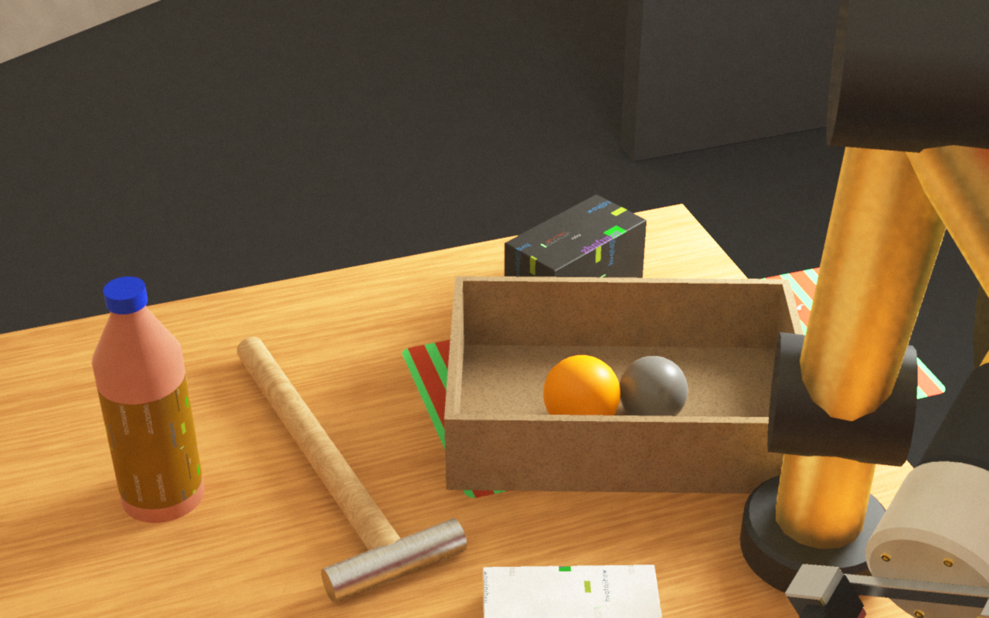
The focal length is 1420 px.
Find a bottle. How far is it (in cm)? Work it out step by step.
Location: (146, 409)
Endpoints: (101, 407), (187, 392)
Apparent size = sqrt((187 - 101)**2 + (407 - 392)**2) = 87 px
Real size ~ 6.5 cm
Distance from the camera = focal length * real size / apparent size = 1420 * 6.5 / 87 = 106.1 cm
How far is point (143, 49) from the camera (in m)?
3.777
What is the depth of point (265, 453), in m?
1.197
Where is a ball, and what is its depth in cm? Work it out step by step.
Location: (653, 388)
Endpoints: (620, 386), (687, 386)
Apparent size = 687 - 620 = 67 px
Real size ~ 5.6 cm
Distance from the camera = focal length * real size / apparent size = 1420 * 5.6 / 67 = 118.7 cm
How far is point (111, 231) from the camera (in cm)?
304.4
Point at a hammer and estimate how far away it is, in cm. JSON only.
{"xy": [348, 493], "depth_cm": 112.2}
